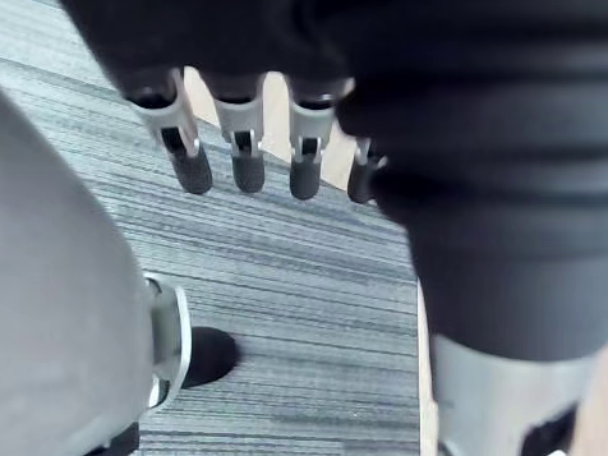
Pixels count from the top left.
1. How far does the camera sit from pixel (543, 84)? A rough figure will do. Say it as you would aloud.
Four centimetres.
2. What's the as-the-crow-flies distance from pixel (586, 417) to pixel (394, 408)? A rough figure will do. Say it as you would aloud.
Twenty-eight centimetres.
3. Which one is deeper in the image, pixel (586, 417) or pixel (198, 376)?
Pixel (586, 417).
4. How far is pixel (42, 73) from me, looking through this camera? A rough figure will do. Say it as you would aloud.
Forty-nine centimetres.
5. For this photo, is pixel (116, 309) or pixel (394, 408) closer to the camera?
Pixel (116, 309).
